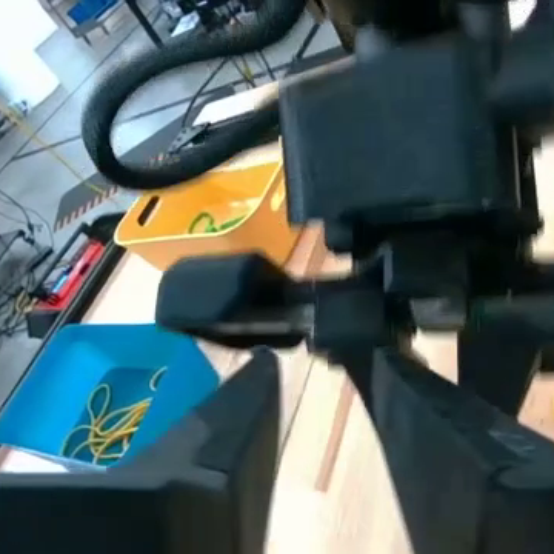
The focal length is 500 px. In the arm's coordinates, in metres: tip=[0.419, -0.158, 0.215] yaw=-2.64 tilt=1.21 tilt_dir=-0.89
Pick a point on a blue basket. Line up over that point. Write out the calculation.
Blue basket: at (116, 354)
Spot straight below the gripper: below the picture
Offset right in the picture ≈ -0.295 m
Offset up in the picture ≈ 0.252 m
Picture right, in the arm's axes = (cos(yaw), sin(yaw)) = (cos(-2.64), sin(-2.64)) = (-0.877, -0.481)
Picture up, in the arm's axes = (-sin(yaw), cos(yaw)) = (0.481, -0.877)
Move = offset right × picture right + offset up × picture up = -0.295 × (-0.877, -0.481) + 0.252 × (0.481, -0.877) = (0.380, -0.079) m
New position = tip + move = (0.419, -0.158) + (0.380, -0.079) = (0.799, -0.237) m
Length of the move = √(0.380² + (-0.079)²) = 0.388 m
Lined up to begin with (within 0.02 m)? 0.388 ≥ 0.02, so no
